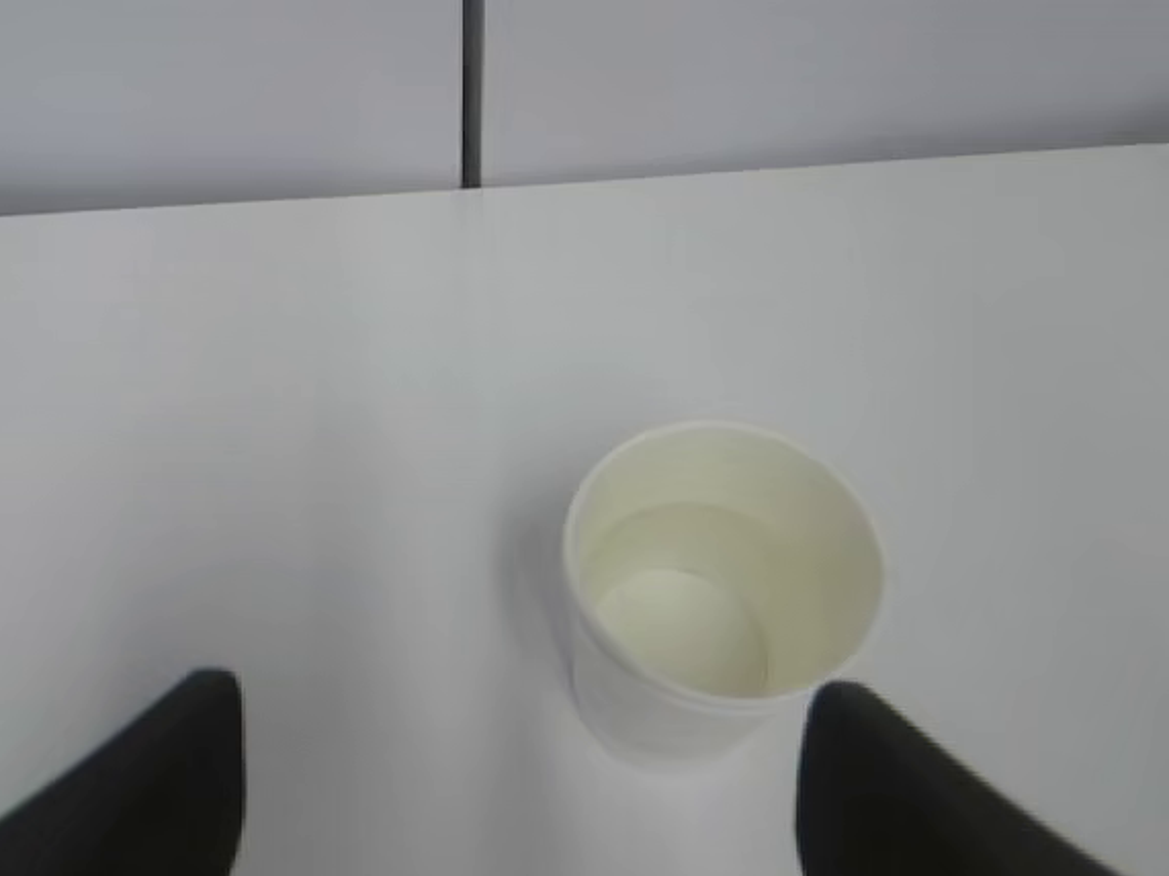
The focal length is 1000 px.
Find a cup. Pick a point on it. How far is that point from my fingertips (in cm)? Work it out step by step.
Where the fingertips would meet: pixel (533, 722), depth ~ 12.0 cm
Cup: pixel (725, 557), depth ~ 29.2 cm
Ahead = object depth - fingertip depth = 29.2 - 12.0 = 17.2 cm
Right of the fingertips ~ 5.9 cm
Down from the fingertips ~ -0.3 cm
Straight-line distance = sqrt(ahead**2 + right**2 + down**2) = sqrt(17.2**2 + 5.9**2 + (-0.3)**2) = 18.2 cm
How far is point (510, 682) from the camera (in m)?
0.296
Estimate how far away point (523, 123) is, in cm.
40.2
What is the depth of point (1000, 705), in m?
0.299
